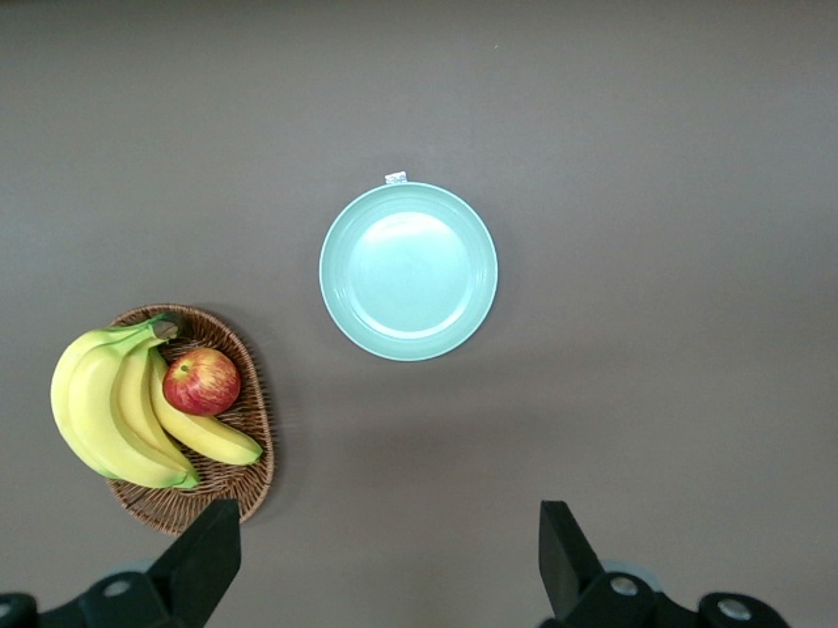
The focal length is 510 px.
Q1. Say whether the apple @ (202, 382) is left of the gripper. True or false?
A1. true

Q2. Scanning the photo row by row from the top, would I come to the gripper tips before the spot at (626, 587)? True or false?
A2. true

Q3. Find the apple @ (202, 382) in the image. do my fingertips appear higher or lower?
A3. lower

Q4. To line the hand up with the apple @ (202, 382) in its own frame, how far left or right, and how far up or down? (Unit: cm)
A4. 22.4 centimetres to the left / 3.7 centimetres down

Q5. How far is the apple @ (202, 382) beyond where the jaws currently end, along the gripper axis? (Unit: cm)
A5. ~36.8 centimetres

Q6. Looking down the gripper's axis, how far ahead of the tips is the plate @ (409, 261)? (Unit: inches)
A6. ~16.6 inches

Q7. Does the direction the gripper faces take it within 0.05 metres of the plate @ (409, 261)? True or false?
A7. false

